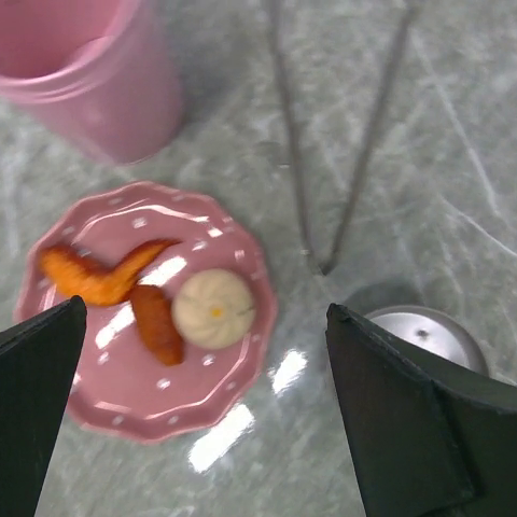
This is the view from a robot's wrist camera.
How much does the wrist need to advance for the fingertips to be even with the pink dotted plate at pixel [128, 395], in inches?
1.8
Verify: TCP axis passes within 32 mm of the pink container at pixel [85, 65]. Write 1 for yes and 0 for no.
0
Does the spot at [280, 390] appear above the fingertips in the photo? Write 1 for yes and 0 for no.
0
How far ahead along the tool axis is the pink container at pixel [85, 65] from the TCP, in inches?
4.2
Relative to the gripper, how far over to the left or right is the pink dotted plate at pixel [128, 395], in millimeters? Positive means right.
-68
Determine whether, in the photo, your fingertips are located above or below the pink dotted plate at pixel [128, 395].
above
